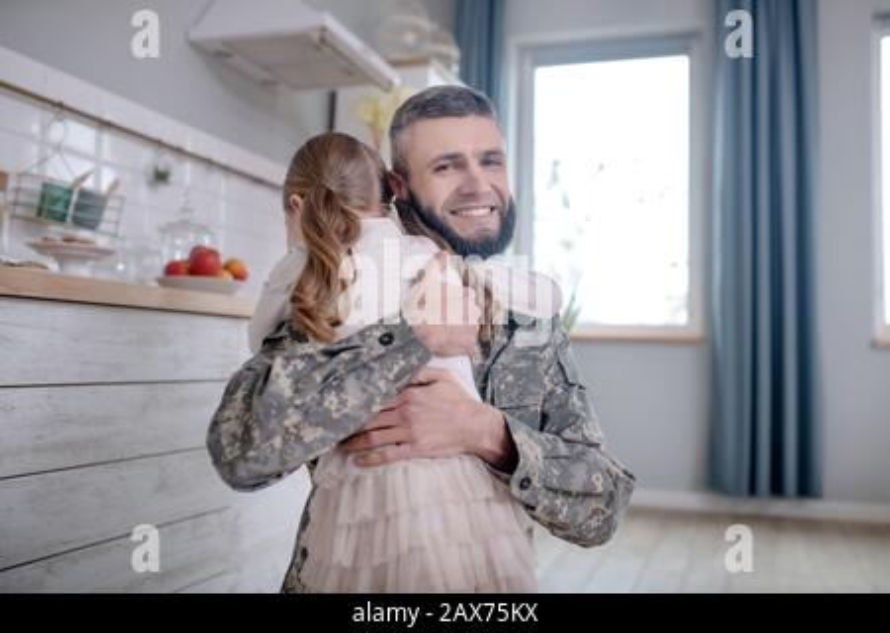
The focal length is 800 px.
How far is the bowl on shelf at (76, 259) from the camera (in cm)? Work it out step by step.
Endpoints: (29, 246), (114, 251)
Actual span ≈ 15.4 cm
Span in pixels = √((114 − 29)² + (251 − 246)²) = 85 px
Distance from the camera = focal length × actual span / span in pixels = 800 × 15.4 / 85 = 144.9 cm
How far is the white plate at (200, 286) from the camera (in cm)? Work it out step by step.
Endpoints: (158, 278), (241, 288)
Actual span ≈ 15.6 cm
Span in pixels = √((241 − 158)² + (288 − 278)²) = 84 px
Distance from the camera = focal length × actual span / span in pixels = 800 × 15.6 / 84 = 148.6 cm
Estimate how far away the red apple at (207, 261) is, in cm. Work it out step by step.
Endpoints: (187, 260), (222, 260)
Actual span ≈ 6.8 cm
Span in pixels = 222 − 187 = 35 px
Distance from the camera = focal length × actual span / span in pixels = 800 × 6.8 / 35 = 155.4 cm
